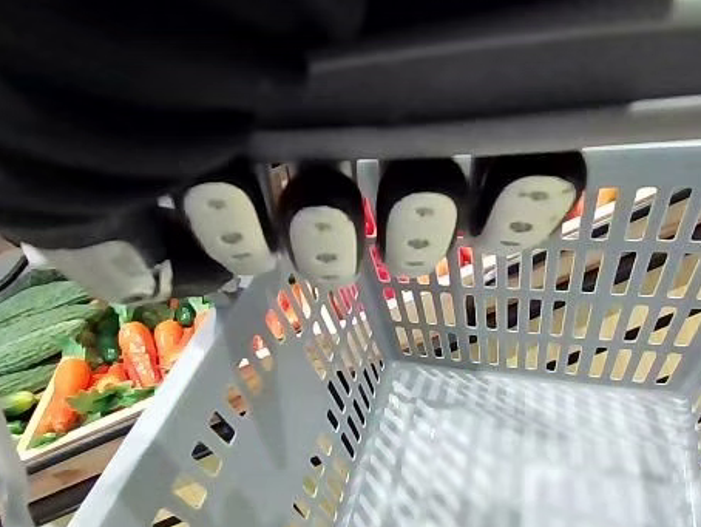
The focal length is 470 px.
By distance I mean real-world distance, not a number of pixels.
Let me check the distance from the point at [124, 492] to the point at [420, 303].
About 246 mm
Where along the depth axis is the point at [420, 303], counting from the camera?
About 349 mm
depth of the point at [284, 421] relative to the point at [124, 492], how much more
About 107 mm
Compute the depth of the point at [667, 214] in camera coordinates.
About 282 mm
